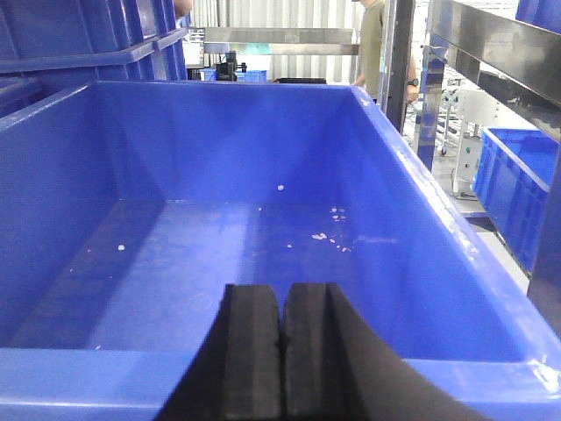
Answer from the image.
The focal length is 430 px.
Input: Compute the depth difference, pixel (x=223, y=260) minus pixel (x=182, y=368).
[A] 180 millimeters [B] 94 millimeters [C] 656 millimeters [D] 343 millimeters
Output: D
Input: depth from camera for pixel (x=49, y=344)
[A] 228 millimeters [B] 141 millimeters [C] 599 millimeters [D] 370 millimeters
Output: D
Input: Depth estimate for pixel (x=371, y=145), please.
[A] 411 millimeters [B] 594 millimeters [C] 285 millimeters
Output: A
